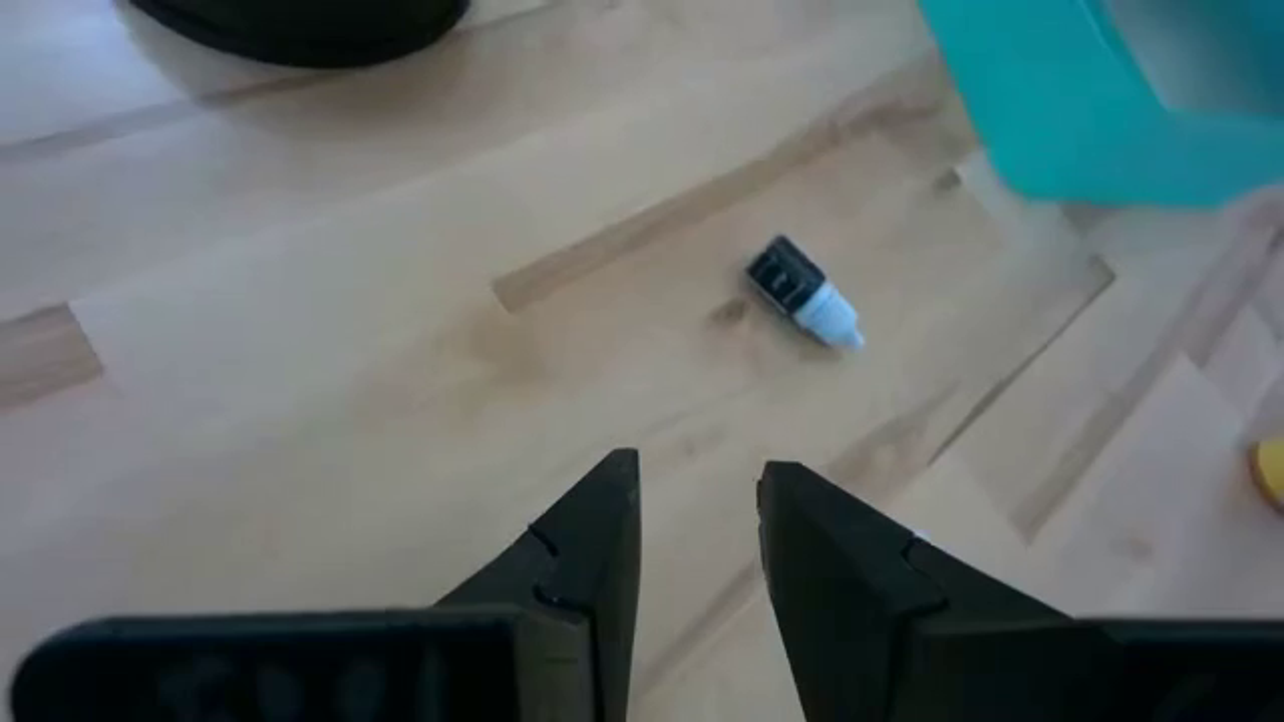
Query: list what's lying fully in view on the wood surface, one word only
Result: Bottle
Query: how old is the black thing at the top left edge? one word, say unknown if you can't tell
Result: Unknown
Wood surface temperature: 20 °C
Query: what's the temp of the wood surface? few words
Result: It's 20 °C
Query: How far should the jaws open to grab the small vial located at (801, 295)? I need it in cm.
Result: 1.8 centimetres.
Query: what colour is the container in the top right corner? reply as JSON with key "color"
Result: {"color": "teal"}
